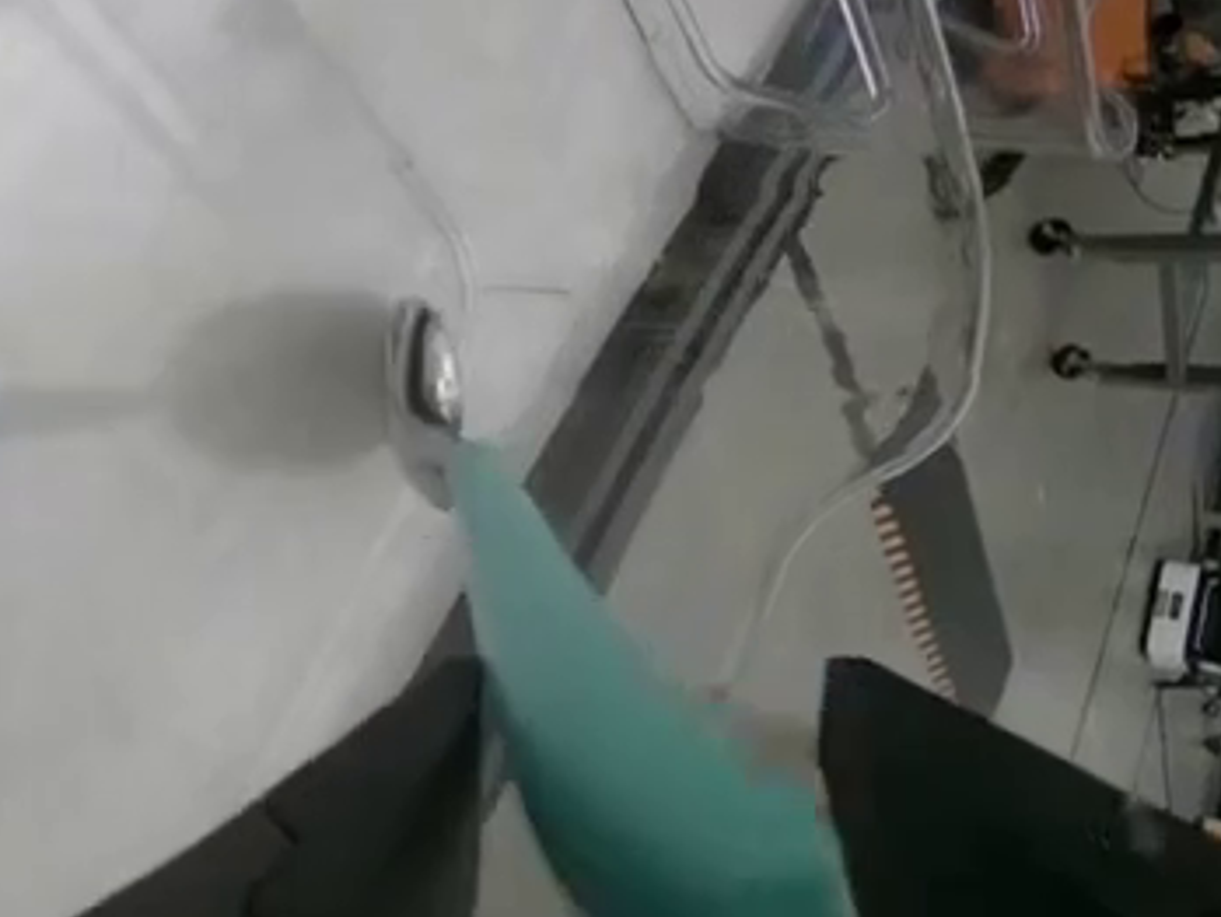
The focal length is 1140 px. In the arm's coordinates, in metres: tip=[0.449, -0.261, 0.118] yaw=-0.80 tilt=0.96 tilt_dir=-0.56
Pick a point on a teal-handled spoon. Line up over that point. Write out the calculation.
Teal-handled spoon: at (638, 785)
Going straight down, the gripper lands at: (617, 691)
Error right in the image ≈ -0.011 m
Error up in the image ≈ -0.004 m
Image right, in the arm's axes = (cos(yaw), sin(yaw)) = (cos(-0.80), sin(-0.80)) = (0.697, -0.717)
Image up, in the arm's axes = (-sin(yaw), cos(yaw)) = (0.717, 0.697)
Move = error right × image right + error up × image up = -0.011 × (0.697, -0.717) + (-0.004) × (0.717, 0.697) = (-0.011, 0.005) m
New position = tip + move = (0.449, -0.261) + (-0.011, 0.005) = (0.438, -0.256) m
Distance to move = √((-0.011)² + 0.005²) = 0.012 m
Lined up already (within 0.02 m)? 0.012 < 0.02, so yes
